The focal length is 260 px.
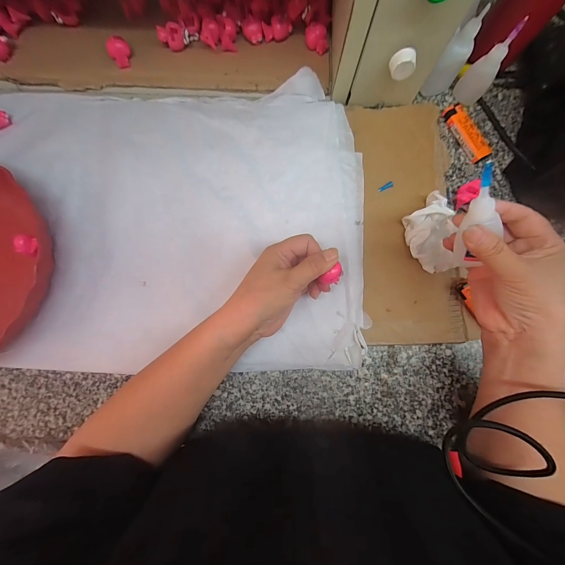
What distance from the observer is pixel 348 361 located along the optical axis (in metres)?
0.292

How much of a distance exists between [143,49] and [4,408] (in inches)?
18.43

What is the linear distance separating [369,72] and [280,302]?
11.37 inches

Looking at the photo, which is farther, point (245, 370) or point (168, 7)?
point (168, 7)

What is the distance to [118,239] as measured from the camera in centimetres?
31.0

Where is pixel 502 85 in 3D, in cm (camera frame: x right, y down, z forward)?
(30.2, -27.1, 35.9)

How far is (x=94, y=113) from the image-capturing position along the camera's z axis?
12.93 inches

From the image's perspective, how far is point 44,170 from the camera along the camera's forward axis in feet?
1.040

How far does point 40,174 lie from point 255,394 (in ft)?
1.210

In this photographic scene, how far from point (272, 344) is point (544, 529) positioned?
29.3 cm

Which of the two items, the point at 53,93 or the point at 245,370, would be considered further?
the point at 53,93

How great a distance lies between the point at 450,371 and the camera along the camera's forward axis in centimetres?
30.3

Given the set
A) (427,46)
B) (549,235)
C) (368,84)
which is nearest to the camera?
(549,235)

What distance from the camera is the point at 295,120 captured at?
32.3 centimetres

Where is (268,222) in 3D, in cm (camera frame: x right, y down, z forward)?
(-1.6, -7.2, 31.1)

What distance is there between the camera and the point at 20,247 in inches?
11.40

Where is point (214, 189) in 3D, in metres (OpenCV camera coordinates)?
(-0.083, -0.114, 0.318)

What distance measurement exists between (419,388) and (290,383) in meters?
0.148

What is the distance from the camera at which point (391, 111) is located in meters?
0.344

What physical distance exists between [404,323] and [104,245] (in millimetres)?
365

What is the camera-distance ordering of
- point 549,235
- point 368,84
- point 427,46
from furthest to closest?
point 368,84 → point 427,46 → point 549,235

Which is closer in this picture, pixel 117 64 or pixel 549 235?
pixel 549 235

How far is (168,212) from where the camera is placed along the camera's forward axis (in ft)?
1.037
